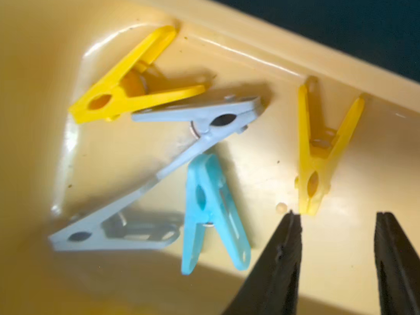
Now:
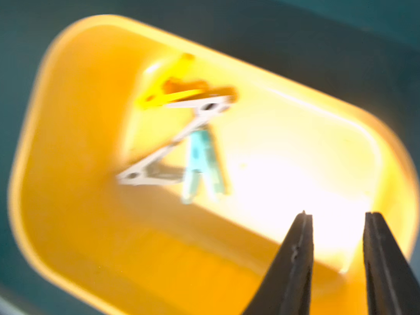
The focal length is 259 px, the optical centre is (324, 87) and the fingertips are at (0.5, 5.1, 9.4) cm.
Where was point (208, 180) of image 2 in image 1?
[224, 235]
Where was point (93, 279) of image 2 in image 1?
out of view
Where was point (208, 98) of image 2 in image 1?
[219, 104]
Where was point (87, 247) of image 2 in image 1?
out of view
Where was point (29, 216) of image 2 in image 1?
out of view
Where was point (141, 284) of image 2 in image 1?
out of view
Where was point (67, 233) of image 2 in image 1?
out of view
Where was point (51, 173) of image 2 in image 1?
out of view
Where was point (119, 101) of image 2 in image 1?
[36, 104]
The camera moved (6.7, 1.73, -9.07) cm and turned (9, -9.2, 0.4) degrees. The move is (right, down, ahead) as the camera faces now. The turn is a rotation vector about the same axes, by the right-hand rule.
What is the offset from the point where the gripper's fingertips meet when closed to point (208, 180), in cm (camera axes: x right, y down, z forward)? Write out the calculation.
Match in image 1: (224, 235)
Lens distortion: small
Without the rotation = (224, 235) rotated by (-9, 9.2, -0.4) degrees = (263, 286)
Disparity in y = 286 - 180 = 106 px
Pixels from centre = 286 - 87 = 199 px
Depth = (focal length * move down - pixels from centre * move ahead) / disparity = (259 * 1.73 - 199 * (-9.07)) / 106 = (448.07 - (-1804.93)) / 106 = 2253 / 106 = 21.3 cm
Right of the camera ≈ -9.6 cm
Down from the camera ≈ 7.1 cm
From the fingertips = (right, down, depth) - fingertips = (-9.6, 7.1, 21.3) - (0.5, 5.1, 9.4) = (-10.1, 2.0, 11.9) cm
Between the fingers? no
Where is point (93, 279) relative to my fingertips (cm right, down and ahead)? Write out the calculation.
Match in image 1: out of view, so can't triangulate
Depth by eye ≈ 16.4 cm
Right of the camera ≈ -14.7 cm
Down from the camera ≈ 11.4 cm
From the fingertips = (right, down, depth) - fingertips = (-14.7, 11.4, 16.4) - (0.5, 5.1, 9.4) = (-15.2, 6.3, 7.0) cm
Between the fingers? no
